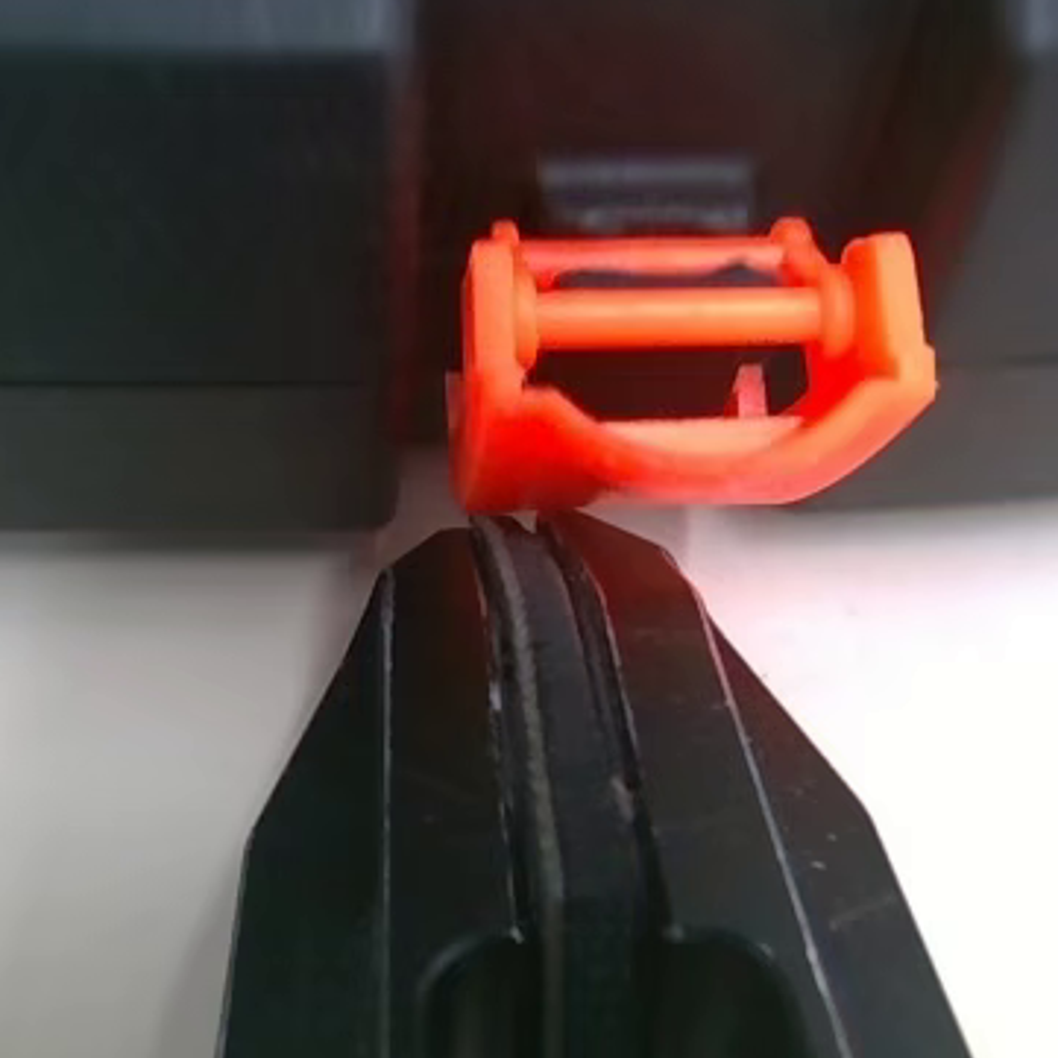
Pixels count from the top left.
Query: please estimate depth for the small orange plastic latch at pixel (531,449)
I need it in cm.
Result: approx. 7.1 cm
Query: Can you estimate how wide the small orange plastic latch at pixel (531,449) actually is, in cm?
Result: approx. 1.7 cm
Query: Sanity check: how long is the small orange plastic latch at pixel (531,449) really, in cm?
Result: approx. 2.8 cm
